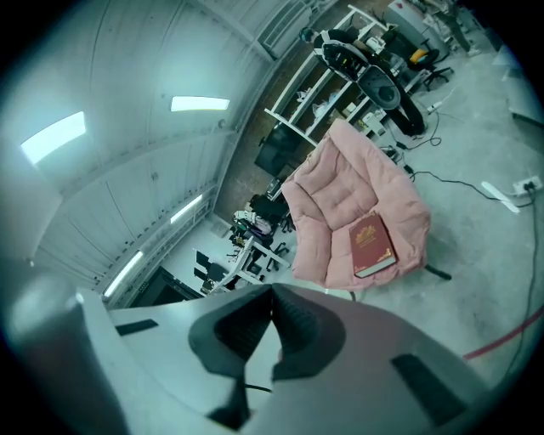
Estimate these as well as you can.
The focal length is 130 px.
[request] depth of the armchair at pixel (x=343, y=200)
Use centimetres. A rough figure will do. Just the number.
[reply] 72
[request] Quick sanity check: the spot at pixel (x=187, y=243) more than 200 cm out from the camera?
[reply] Yes.
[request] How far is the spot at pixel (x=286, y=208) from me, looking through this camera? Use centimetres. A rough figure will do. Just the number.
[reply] 163
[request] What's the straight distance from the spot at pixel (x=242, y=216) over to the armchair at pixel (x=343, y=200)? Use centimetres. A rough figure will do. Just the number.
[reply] 174
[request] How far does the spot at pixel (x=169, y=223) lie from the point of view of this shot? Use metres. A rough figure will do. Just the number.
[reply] 2.63
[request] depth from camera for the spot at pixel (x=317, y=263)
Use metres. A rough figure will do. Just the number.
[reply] 0.58
